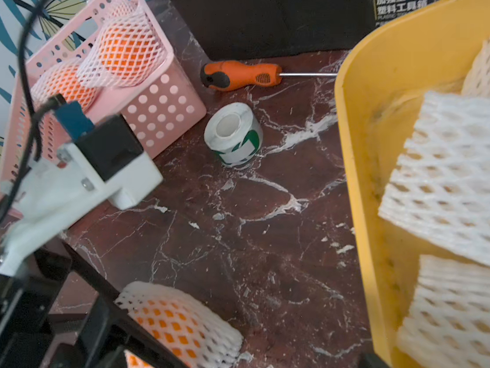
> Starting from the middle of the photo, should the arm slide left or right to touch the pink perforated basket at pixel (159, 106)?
left
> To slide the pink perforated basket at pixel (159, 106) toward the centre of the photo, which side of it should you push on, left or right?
left
